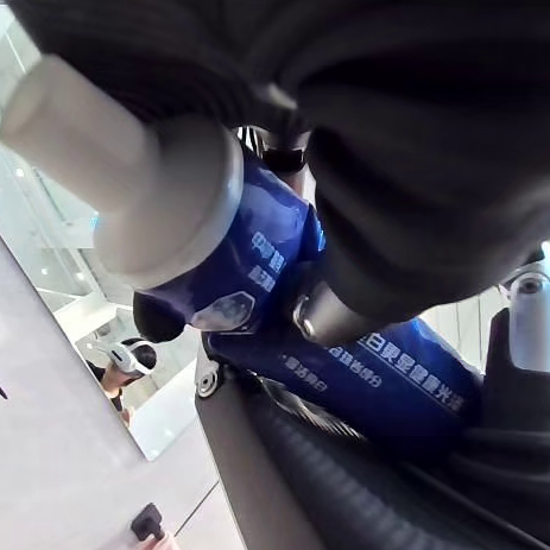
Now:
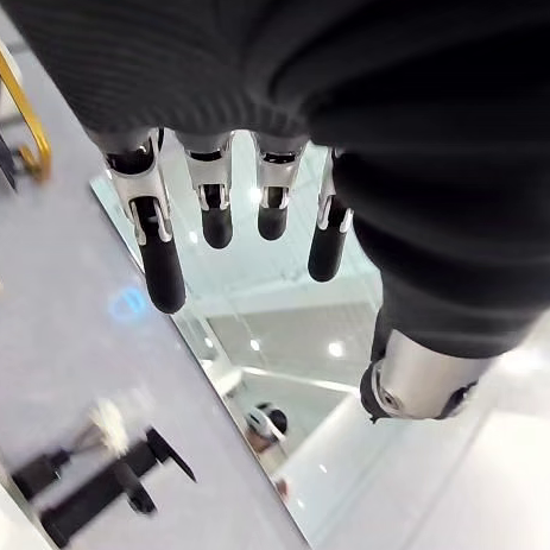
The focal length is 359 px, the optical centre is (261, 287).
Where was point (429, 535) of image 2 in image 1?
hidden
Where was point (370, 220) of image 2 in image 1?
on the gripper
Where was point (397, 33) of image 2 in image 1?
on the gripper
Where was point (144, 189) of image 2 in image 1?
moved
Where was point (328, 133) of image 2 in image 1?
on the gripper
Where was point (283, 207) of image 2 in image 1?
moved
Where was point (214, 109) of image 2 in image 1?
on the gripper
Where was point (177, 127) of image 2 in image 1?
on the gripper
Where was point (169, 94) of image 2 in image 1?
on the gripper
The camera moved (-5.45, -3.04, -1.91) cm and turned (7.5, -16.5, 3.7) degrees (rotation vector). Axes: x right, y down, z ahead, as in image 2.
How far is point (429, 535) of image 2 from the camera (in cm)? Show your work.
In image 1: hidden, so can't triangulate
Depth ≈ 92.6 cm
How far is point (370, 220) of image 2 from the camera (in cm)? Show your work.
In image 1: it moves with the camera, so can't triangulate
Depth ≈ 6.8 cm
